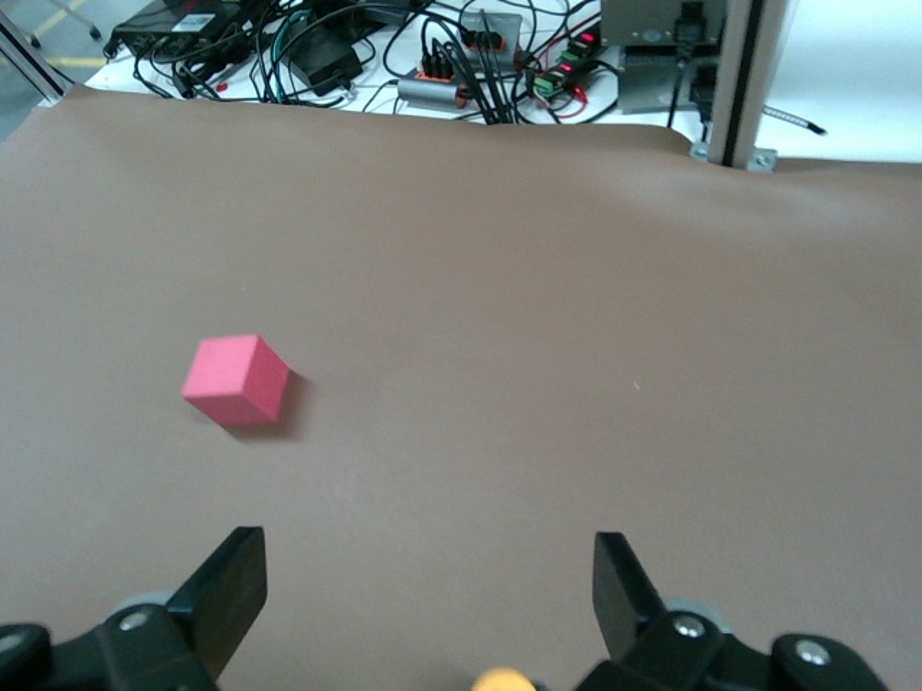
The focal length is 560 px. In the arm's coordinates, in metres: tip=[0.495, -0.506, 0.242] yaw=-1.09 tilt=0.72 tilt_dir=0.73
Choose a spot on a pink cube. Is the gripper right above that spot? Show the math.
Pink cube: pixel (235, 382)
Spot straight below the gripper: (534, 655)
Gap right in the picture ≈ -0.227 m
Gap up in the picture ≈ 0.204 m
Picture right, in the arm's axes = (cos(yaw), sin(yaw)) = (cos(-1.09), sin(-1.09)) = (0.462, -0.887)
Picture up, in the arm's axes = (-sin(yaw), cos(yaw)) = (0.887, 0.462)
Move = gap right * picture right + gap up * picture up = -0.227 * (0.462, -0.887) + 0.204 * (0.887, 0.462) = (0.076, 0.296) m
Target = tip + move = (0.495, -0.506) + (0.076, 0.296) = (0.571, -0.210) m
Distance to move = sqrt(0.076^2 + 0.296^2) = 0.306 m
Lined up (within 0.02 m)? 0.306 >= 0.02, so no
